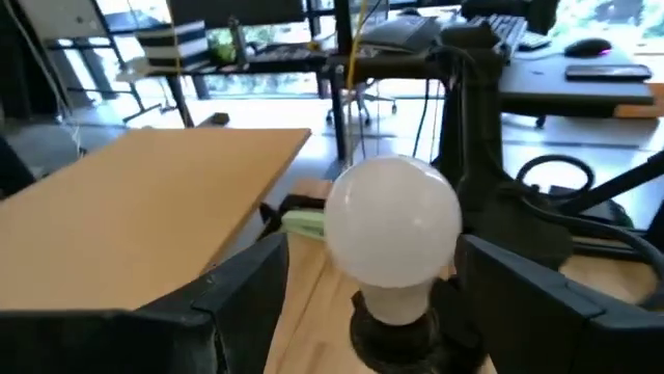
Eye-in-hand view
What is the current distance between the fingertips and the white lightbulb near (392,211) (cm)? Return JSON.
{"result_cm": 3.4}
